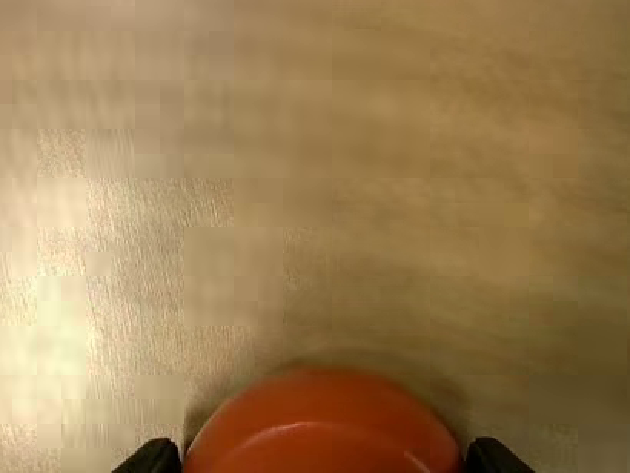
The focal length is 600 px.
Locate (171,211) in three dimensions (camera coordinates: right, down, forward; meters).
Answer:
(-0.022, -0.004, 0.093)

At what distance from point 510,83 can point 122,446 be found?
84 millimetres

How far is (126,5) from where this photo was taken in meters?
0.09

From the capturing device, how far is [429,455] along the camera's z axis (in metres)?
0.08

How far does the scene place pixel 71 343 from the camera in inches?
3.79

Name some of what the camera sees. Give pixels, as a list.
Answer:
- orange ring [324, 410]

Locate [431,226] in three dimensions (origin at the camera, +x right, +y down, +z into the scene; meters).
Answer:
(0.018, -0.001, 0.091)

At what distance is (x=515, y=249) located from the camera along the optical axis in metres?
0.09

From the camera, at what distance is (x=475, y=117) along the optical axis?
0.09 meters

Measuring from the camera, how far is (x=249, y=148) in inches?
3.58

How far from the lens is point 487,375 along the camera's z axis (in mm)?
93

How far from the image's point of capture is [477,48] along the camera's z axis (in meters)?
0.09

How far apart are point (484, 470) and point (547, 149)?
4.7 centimetres

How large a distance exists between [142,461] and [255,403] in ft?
0.06

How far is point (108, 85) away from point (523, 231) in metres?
0.07
